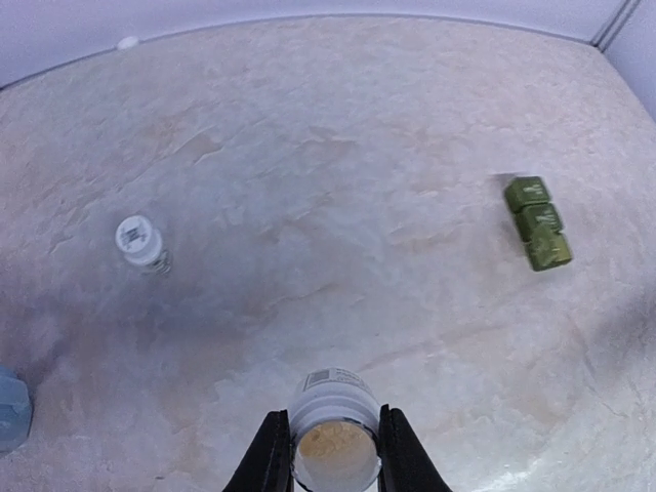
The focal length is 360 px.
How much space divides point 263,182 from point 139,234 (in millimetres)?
115

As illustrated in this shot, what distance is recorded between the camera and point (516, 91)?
396mm

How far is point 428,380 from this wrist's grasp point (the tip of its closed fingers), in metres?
0.170

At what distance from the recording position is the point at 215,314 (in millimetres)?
244

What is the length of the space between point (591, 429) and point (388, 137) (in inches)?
13.14

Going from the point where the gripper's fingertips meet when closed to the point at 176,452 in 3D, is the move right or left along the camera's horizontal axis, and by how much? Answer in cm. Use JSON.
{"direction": "left", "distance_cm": 10.3}

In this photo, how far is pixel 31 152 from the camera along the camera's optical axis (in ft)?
0.909

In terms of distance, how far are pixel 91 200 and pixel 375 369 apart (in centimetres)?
27.0

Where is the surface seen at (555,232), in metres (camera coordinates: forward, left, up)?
(0.282, -0.203, 0.013)

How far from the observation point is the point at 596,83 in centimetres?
46.2

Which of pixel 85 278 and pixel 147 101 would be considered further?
pixel 147 101

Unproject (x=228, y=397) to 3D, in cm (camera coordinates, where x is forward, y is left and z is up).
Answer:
(22.2, 6.7, -10.1)

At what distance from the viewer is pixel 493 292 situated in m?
0.277

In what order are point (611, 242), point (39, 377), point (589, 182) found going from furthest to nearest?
point (589, 182), point (611, 242), point (39, 377)

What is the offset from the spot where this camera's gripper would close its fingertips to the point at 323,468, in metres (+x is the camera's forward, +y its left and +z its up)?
(-0.022, 0.003, 0.000)

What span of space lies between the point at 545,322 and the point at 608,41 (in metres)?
0.742

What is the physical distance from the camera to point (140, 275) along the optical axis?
0.247 m

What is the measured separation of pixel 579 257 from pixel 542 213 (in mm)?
74

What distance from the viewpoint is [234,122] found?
314 millimetres

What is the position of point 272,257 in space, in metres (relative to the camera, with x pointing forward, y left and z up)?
(0.266, 0.042, -0.008)

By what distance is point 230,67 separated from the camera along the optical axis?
0.346 meters

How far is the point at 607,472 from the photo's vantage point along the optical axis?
8.58 inches

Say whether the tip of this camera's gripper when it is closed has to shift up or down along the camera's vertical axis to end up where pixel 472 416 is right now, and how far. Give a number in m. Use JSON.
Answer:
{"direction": "down", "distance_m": 0.075}

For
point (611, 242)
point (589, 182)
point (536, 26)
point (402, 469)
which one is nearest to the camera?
point (402, 469)

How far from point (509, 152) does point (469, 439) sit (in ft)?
0.933

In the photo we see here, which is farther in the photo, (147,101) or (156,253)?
(147,101)

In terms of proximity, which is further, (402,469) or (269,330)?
(269,330)
